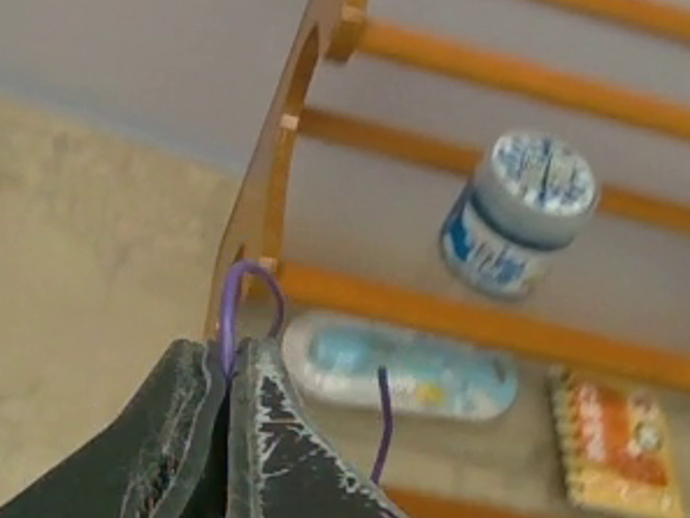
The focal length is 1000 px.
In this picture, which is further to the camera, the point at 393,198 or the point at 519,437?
the point at 519,437

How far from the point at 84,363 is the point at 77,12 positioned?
0.824 ft

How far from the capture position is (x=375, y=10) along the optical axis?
537 millimetres

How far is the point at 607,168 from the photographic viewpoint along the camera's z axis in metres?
0.70

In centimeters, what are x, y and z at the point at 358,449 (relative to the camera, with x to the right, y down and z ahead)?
(0.8, 12.2, 65.7)

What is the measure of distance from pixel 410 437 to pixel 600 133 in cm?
24.0

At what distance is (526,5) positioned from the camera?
1.769ft

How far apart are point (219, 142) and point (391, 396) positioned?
9.46 inches

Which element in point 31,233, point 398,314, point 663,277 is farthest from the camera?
point 31,233

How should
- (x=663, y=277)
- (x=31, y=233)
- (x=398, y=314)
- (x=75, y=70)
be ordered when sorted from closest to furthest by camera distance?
1. (x=398, y=314)
2. (x=663, y=277)
3. (x=31, y=233)
4. (x=75, y=70)

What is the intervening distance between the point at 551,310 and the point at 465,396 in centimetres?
13.0

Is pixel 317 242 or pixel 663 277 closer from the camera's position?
pixel 317 242

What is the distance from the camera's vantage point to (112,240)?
70.0cm

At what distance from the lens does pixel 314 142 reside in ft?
2.02

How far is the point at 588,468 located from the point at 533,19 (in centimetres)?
29.9

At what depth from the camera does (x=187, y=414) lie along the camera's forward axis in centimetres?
10.8

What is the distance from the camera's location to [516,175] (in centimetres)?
52.6

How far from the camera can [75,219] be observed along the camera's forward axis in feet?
2.30

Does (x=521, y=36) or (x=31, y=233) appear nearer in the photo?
(x=521, y=36)

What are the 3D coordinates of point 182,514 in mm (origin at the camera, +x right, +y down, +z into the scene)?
(-14, 21, 84)

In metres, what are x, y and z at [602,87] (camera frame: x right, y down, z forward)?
(0.122, -0.082, 0.479)

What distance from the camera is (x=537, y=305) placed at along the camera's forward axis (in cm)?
57.7

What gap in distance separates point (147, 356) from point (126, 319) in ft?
0.10
